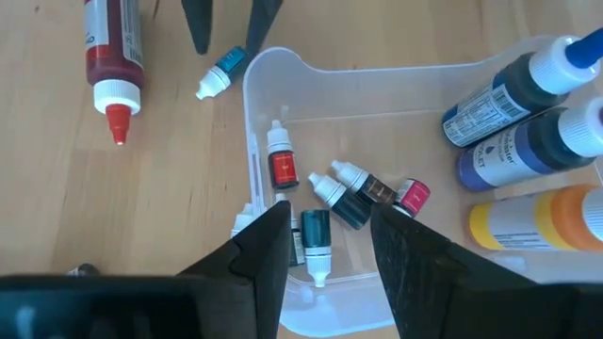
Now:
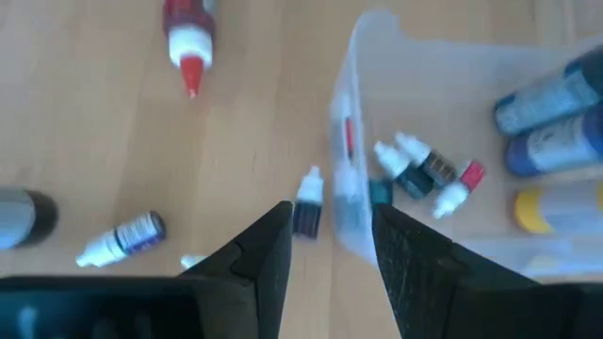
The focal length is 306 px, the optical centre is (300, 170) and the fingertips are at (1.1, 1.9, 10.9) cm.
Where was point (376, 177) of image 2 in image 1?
[315, 207]
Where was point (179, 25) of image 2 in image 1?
[101, 77]
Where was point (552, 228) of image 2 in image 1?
[505, 245]
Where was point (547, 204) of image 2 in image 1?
[497, 221]
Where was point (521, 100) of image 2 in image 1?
[462, 113]
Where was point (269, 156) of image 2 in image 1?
[204, 198]
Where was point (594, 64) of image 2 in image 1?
[516, 76]
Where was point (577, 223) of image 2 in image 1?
[527, 240]
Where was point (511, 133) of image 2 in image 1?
[460, 145]
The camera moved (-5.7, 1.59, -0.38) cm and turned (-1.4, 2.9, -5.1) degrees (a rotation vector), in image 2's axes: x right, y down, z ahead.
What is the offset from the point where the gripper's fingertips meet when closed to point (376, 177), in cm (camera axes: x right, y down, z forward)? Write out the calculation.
Match in image 1: (315, 207)
Lens distortion: small
Corrected for the turn = (315, 207) rotated by (1.4, -2.9, 5.1) degrees = (296, 200)
Parallax in x = 296 - 376 = -80 px
Pixels from centre = 296 - 300 = -4 px
Depth = (focal length × move right - pixels from centre × move ahead) / parallax = (306 × (-5.7) - (-4) × (-0.38)) / (-80) = (-1744.2 - 1.52) / (-80) = -1745.72 / (-80) = 21.8 cm
Right of the camera = (x - centre x) × depth / focal length = (376 - 300) × 21.8 / 306 = 5.4 cm
Down from the camera = (y - centre y) × depth / focal length = (177 - 170) × 21.8 / 306 = 0.5 cm
Offset = (right, down, depth) - fingertips = (5.4, 0.5, 21.8) - (1.1, 1.9, 10.9) = (4.3, -1.4, 10.9) cm
Between the fingers? no
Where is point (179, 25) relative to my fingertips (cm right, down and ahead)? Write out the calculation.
Match in image 1: (101, 77)
Lens distortion: small
Corrected for the turn = (101, 77) rotated by (1.4, -2.9, 5.1) degrees = (86, 47)
Parallax in x = 86 - 179 = -93 px
Pixels from centre = 86 - 300 = -214 px
Depth = (focal length × move right - pixels from centre × move ahead) / parallax = (306 × (-5.7) - (-214) × (-0.38)) / (-93) = (-1744.2 - 81.32) / (-93) = -1825.52 / (-93) = 19.6 cm
Right of the camera ≈ -7.9 cm
Down from the camera ≈ -9.4 cm
Offset = (right, down, depth) - fingertips = (-7.9, -9.4, 19.6) - (1.1, 1.9, 10.9) = (-9.0, -11.3, 8.7) cm
Between the fingers? no
